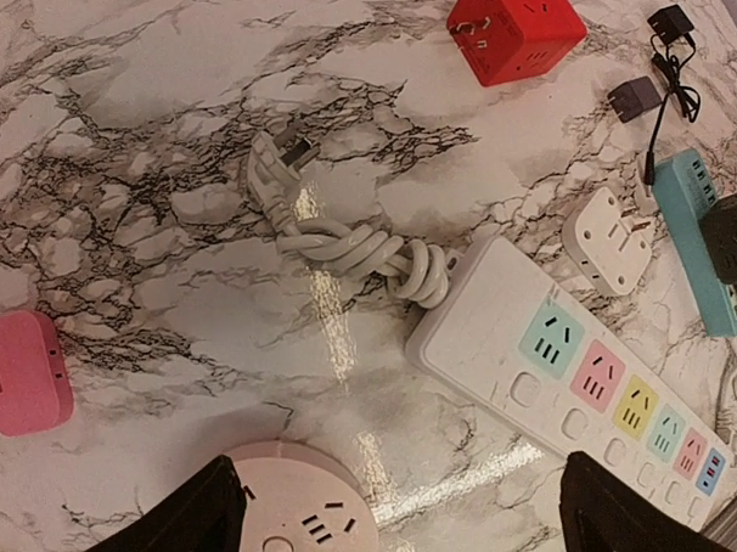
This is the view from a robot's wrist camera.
Reading the scene left to right like a line of text, which comes first, the round pink socket at (293, 503) or the teal block at (693, 201)? Answer: the round pink socket
Does the round pink socket at (293, 503) fall short of being as far from the camera as the teal block at (693, 201)? Answer: yes
Which would a lidar pulse from the camera bounce back from later: the teal block at (693, 201) or the round pink socket at (293, 503)? Answer: the teal block
If the round pink socket at (293, 503) drifted to the left in the image and the teal block at (693, 201) didn't move, would the two get closer horizontally? Answer: no
